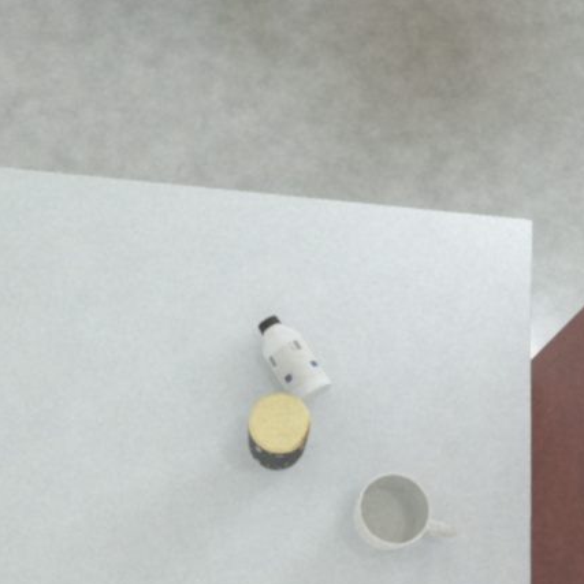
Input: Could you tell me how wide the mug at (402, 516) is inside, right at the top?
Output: approximately 0.08 meters
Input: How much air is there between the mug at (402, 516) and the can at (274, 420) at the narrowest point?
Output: approximately 0.09 meters
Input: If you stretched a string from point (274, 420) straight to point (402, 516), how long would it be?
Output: approximately 0.22 meters
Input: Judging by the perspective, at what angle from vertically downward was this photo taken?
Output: approximately 24 deg
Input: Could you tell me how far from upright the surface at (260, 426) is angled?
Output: approximately 89 deg
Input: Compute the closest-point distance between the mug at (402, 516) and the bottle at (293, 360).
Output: approximately 0.13 meters
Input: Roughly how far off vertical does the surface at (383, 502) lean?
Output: approximately 90 deg
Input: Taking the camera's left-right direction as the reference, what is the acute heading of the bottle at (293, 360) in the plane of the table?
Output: approximately 59 deg
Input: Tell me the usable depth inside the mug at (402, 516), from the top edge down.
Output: approximately 0.07 meters
